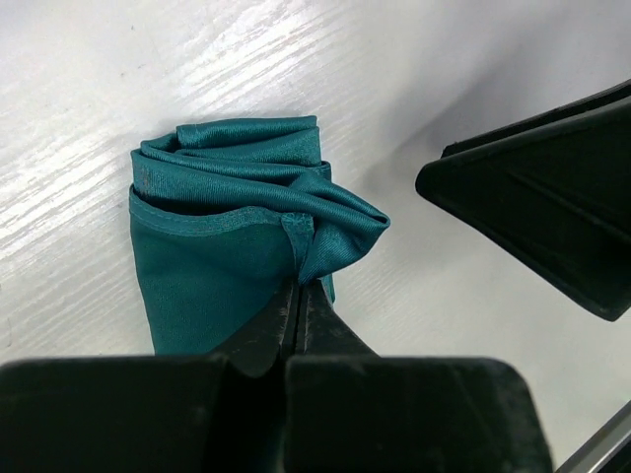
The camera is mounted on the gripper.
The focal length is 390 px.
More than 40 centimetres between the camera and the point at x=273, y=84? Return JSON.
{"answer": false}
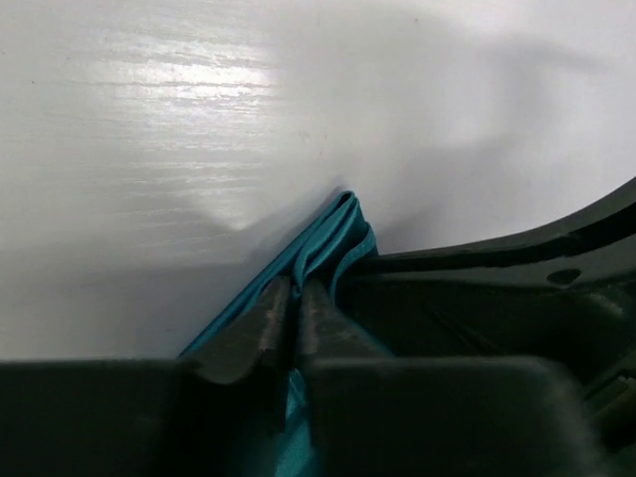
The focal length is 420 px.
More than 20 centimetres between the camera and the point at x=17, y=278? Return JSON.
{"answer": false}
